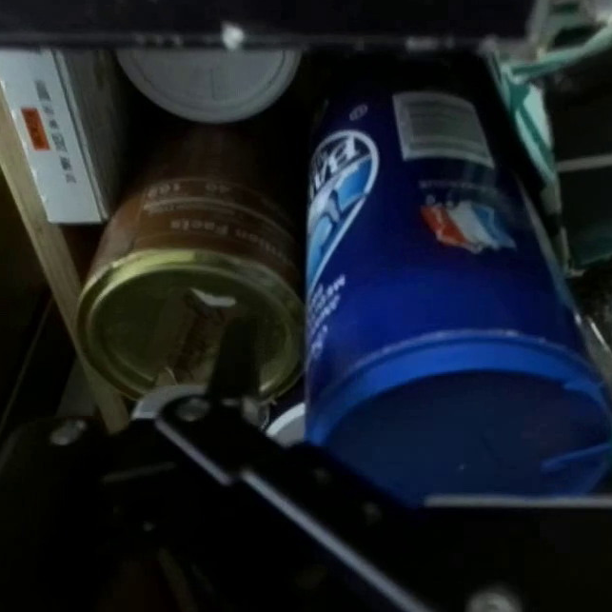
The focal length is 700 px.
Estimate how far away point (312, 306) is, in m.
0.184
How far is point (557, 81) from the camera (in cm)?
21.8
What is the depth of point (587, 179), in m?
0.215
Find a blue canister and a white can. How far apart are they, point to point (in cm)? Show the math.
Blue canister: pixel (461, 410), depth ≈ 15.0 cm
White can: pixel (216, 87), depth ≈ 25.2 cm
Offset across the image ≈ 11.8 cm
Depth offset = 25.2 − 15.0 = 10.2 cm
Straight-line distance = √(offset across the image² + depth offset²) = √(11.8² + 10.2²) = 15.6 cm
